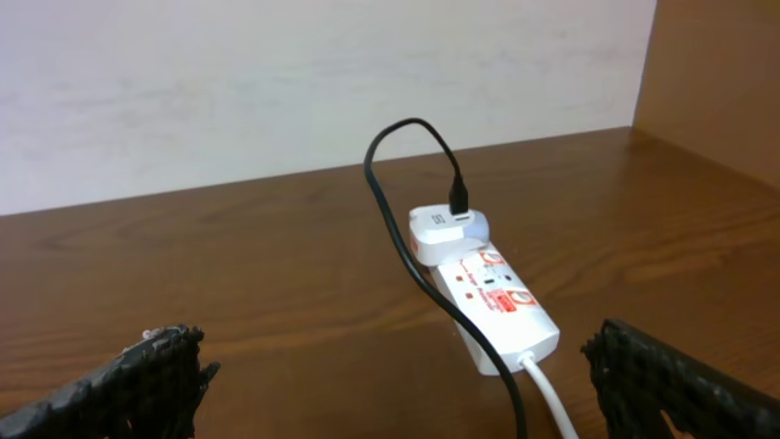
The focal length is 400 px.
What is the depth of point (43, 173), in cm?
54.0
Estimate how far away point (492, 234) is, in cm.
42.2
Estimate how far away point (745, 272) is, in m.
0.340
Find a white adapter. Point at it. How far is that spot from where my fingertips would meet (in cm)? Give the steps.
Where the fingertips would meet: pixel (385, 362), depth ≈ 9.5 cm
White adapter: pixel (447, 235), depth ≈ 33.8 cm
Forward = object depth − fingertip depth = 33.8 − 9.5 = 24.3 cm
Right of the fingertips ≈ 5.3 cm
Down from the fingertips ≈ -1.9 cm
Total distance = √(forward² + right² + down²) = √(24.3² + 5.3² + (-1.9)²) = 24.9 cm
